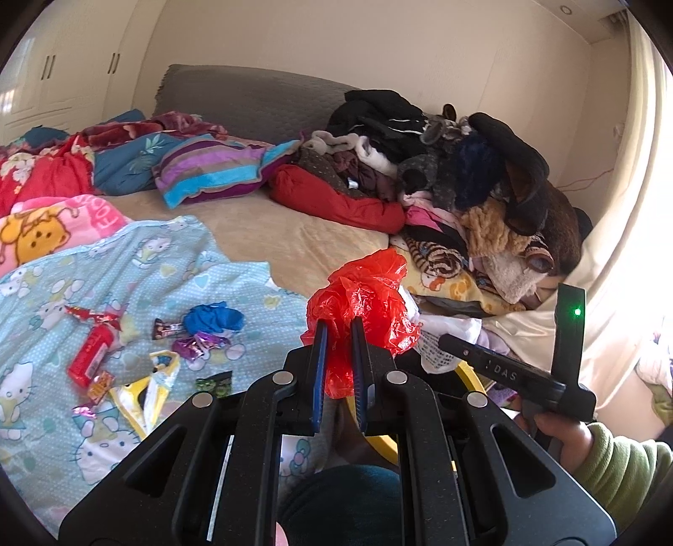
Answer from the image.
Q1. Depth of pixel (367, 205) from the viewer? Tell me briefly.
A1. From where the picture was taken, pixel (367, 205) is about 92.2 centimeters away.

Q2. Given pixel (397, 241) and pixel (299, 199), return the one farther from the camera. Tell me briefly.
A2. As for pixel (397, 241) and pixel (299, 199), the farther away is pixel (397, 241).

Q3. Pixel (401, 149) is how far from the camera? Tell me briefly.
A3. Pixel (401, 149) sits 92.2 centimeters from the camera.

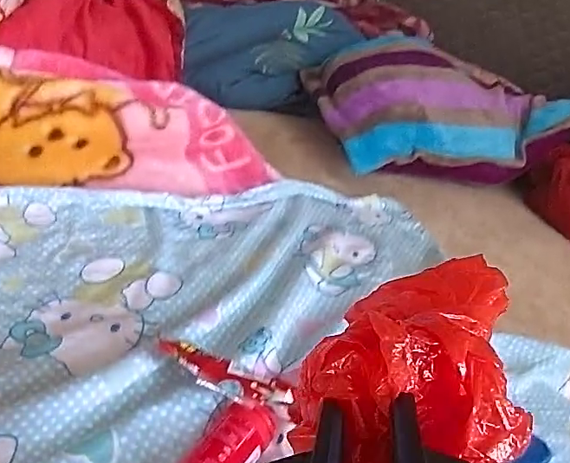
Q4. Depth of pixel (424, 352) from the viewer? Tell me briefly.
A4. From where the picture was taken, pixel (424, 352) is about 12.0 centimeters away.

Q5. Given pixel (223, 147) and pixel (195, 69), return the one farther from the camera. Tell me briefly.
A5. As for pixel (223, 147) and pixel (195, 69), the farther away is pixel (195, 69).

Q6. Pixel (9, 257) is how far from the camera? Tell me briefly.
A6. Pixel (9, 257) sits 38.2 centimeters from the camera.

